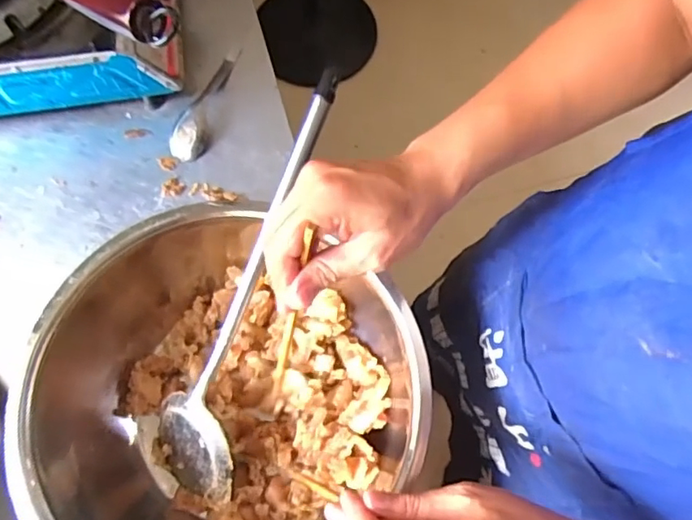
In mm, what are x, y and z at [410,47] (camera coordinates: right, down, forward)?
(216, -709, 1829)

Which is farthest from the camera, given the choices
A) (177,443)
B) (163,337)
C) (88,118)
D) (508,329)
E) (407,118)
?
(407,118)

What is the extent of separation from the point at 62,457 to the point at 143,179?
31.2cm

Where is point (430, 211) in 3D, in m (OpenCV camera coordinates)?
(0.056, -0.032, 0.360)

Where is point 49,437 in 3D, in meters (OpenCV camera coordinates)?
(-0.287, 0.172, 0.532)

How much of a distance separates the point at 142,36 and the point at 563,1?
171.9 centimetres

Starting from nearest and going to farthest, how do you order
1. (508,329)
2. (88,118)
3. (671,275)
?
(671,275) < (508,329) < (88,118)

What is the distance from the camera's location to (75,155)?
65.8cm

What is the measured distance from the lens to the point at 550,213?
0.436 m

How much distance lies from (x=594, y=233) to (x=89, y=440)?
0.504 m

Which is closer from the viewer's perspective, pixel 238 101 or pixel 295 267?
pixel 295 267

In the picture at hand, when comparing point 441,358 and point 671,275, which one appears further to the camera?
point 441,358

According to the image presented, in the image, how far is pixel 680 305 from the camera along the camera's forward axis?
28.5 centimetres

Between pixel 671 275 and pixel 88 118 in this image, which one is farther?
pixel 88 118

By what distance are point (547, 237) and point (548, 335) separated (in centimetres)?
7.6

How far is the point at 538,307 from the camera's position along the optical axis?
0.398 m

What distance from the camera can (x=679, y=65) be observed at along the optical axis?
0.399 metres

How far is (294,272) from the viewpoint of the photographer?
0.354 m

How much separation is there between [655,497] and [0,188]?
702 mm

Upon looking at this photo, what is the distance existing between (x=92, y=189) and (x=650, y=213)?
58.2cm

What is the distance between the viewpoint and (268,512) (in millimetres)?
512

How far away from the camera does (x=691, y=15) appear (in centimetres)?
36.6

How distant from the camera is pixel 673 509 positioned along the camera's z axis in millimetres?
335
